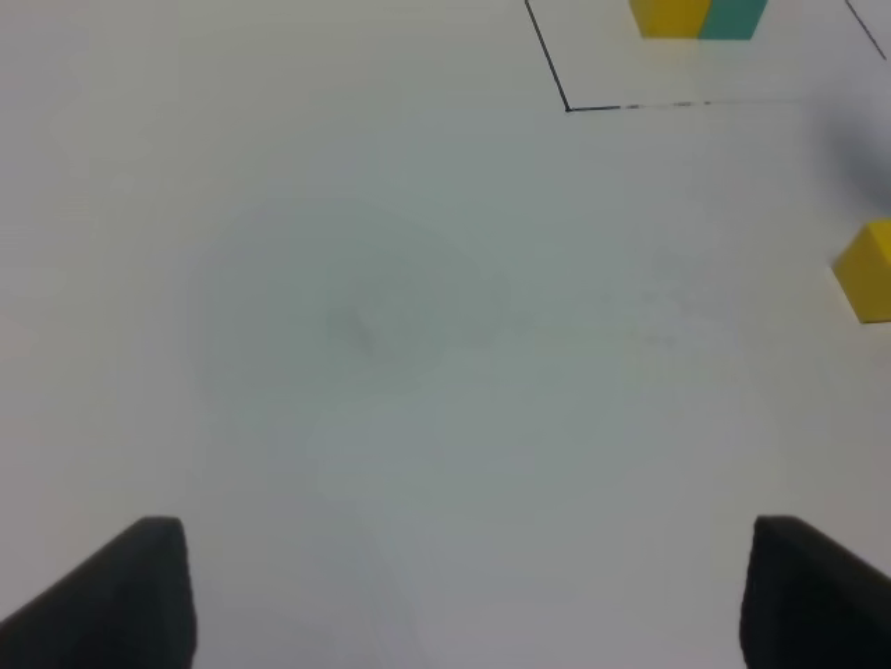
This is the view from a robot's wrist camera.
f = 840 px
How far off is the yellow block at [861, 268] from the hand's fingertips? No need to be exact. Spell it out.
Thirty-eight centimetres
